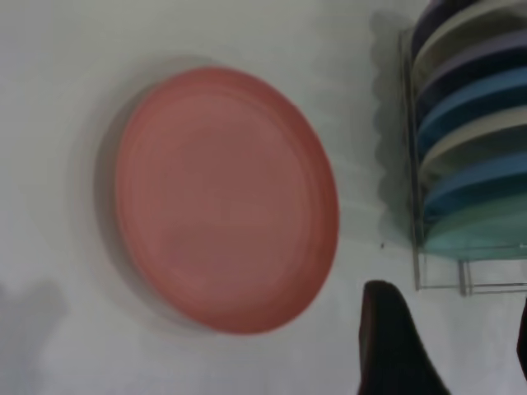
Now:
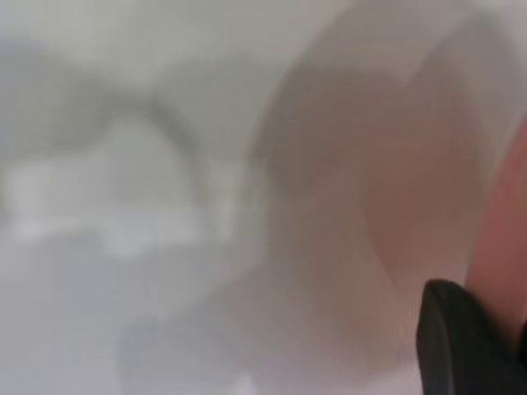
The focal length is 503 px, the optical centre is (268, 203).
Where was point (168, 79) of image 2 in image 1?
[110, 131]
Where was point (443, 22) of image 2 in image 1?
[241, 113]
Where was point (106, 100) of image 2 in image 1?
[83, 138]
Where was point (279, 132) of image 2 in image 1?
[162, 157]
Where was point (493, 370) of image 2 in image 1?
on the gripper
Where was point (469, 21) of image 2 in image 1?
[253, 112]
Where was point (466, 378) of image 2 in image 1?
on the gripper
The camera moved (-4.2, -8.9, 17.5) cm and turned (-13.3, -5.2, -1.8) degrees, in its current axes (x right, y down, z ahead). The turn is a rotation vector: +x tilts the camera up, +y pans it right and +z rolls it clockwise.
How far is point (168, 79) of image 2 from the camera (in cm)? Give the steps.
Same point in image 1: (110, 131)
Lens distortion: small
With the camera's turn undone = (110, 131) rotated by (13.3, 5.2, 1.8) degrees = (155, 4)
Disparity in y = 4 − 79 = -75 px
Pixels from centre = 4 − 203 = -199 px
Depth = (focal length × move down − pixels from centre × move ahead) ÷ disparity = (503 × (-8.9) − (-199) × 17.5) ÷ (-75) = (-4476.7 − (-3482.5)) ÷ (-75) = -994.2 ÷ (-75) = 13.3 cm
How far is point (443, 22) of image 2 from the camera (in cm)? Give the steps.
Same point in image 1: (241, 113)
Lens distortion: small
With the camera's turn undone = (241, 113) rotated by (13.3, 5.2, 1.8) degrees = (292, -15)
Disparity in x = 292 − 443 = -151 px
Pixels from centre = 292 − 268 = 24 px
Depth = (focal length × move right − pixels from centre × move ahead) ÷ disparity = (503 × (-4.2) − 24 × 17.5) ÷ (-151) = (-2112.6 − 420) ÷ (-151) = -2532.6 ÷ (-151) = 16.8 cm
